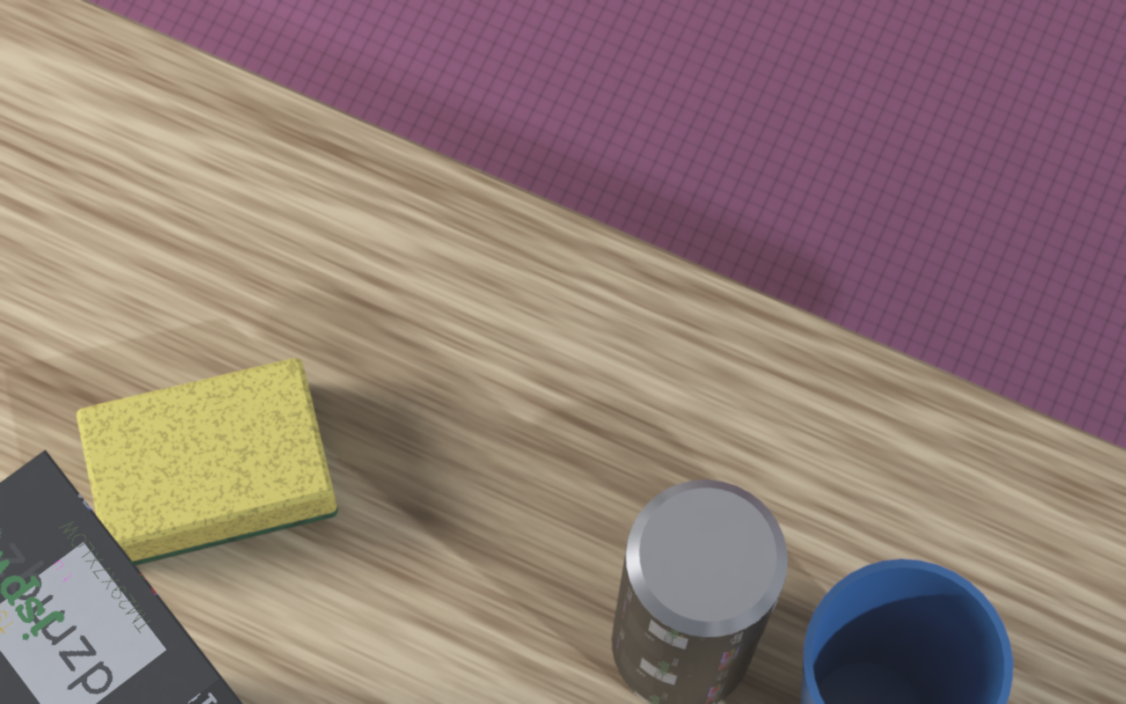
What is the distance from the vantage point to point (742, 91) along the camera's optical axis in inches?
73.24

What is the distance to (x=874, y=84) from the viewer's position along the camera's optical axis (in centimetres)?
186.4

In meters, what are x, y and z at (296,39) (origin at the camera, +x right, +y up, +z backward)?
(-0.209, 0.245, -1.869)

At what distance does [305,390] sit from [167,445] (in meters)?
0.055

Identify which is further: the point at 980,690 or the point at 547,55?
the point at 547,55

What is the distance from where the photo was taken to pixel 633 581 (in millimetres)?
776

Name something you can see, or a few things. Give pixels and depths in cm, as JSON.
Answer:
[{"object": "can", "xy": [696, 592], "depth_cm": 77.2}]

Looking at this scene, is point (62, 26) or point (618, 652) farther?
point (62, 26)

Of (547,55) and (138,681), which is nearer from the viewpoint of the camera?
(138,681)

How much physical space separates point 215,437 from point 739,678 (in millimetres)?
214

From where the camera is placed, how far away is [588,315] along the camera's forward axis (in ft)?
3.105

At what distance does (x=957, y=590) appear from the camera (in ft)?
2.651

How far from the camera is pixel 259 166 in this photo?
38.01 inches

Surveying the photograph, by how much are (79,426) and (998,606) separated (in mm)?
355

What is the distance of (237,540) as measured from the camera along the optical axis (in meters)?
0.911

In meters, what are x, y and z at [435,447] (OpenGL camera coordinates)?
(-0.049, -0.037, -0.927)

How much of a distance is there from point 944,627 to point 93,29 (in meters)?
0.427

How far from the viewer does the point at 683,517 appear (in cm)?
78.0
